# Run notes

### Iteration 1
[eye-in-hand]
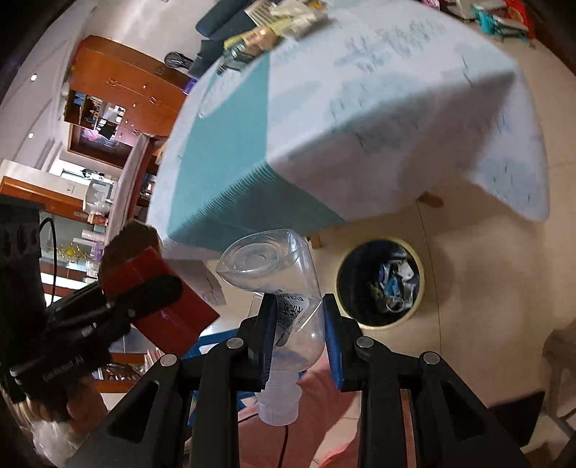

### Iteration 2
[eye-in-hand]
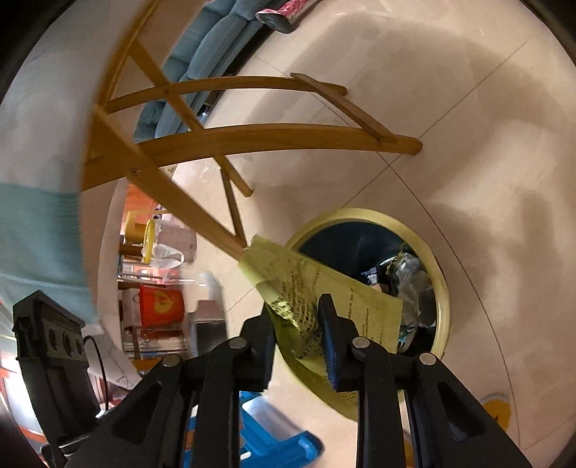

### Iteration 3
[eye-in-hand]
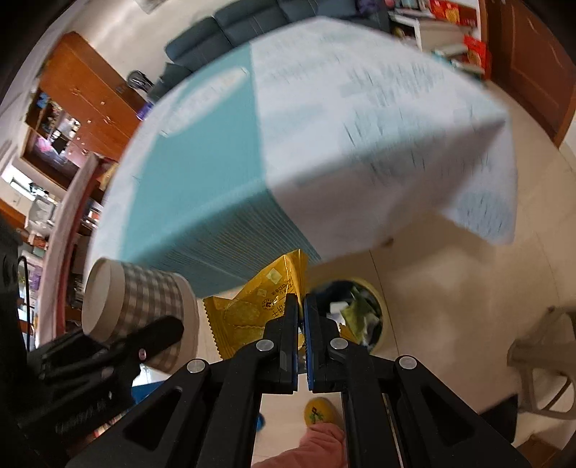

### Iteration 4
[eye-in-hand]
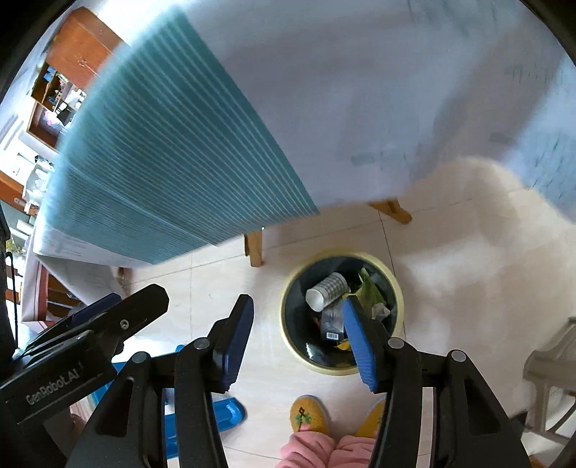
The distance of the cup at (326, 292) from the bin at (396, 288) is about 16.5 cm.
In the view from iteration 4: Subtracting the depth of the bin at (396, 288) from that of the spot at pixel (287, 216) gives -18.9 cm.
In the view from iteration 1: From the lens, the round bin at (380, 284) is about 68.7 cm away.
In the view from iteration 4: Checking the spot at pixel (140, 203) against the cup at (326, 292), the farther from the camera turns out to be the cup at (326, 292).
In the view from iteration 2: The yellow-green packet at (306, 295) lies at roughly 11.6 cm from the camera.
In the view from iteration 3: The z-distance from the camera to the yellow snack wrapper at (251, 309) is 13.1 cm.
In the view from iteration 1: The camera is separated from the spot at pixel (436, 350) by 55.6 cm.
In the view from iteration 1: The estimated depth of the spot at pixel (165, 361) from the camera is 6.2 cm.
